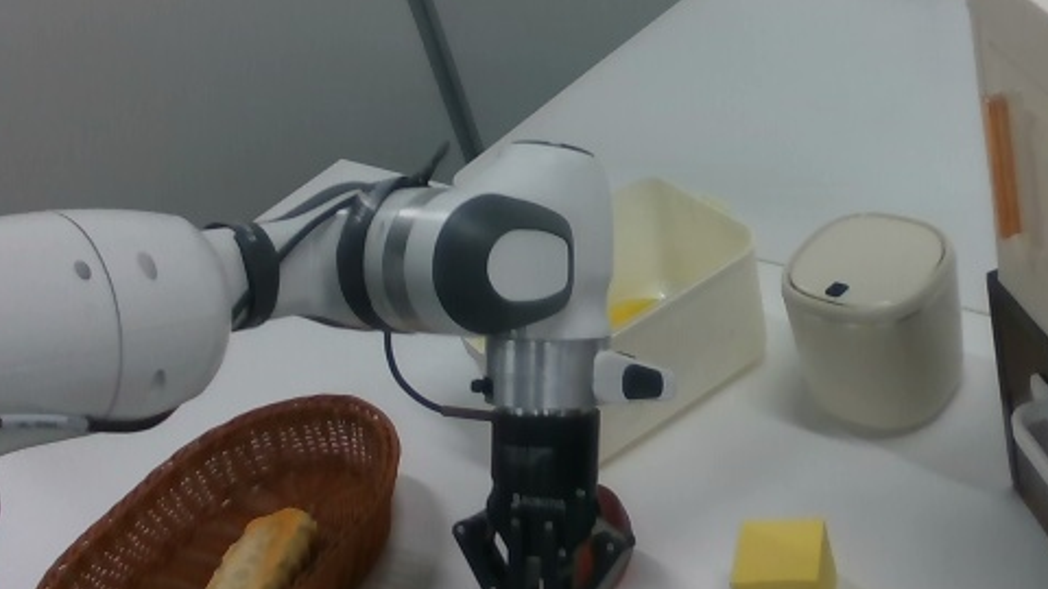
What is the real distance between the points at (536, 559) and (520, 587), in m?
0.022
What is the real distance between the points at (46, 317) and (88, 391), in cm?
4.2
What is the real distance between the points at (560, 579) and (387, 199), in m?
0.285
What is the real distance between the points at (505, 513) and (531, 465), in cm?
5.8
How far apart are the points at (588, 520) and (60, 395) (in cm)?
39.4
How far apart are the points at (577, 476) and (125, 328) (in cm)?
36.1
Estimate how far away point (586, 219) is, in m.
0.885
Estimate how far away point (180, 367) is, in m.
0.635
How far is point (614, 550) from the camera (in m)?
0.888
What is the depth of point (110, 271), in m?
0.615
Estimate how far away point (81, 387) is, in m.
0.599
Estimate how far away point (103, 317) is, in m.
0.602
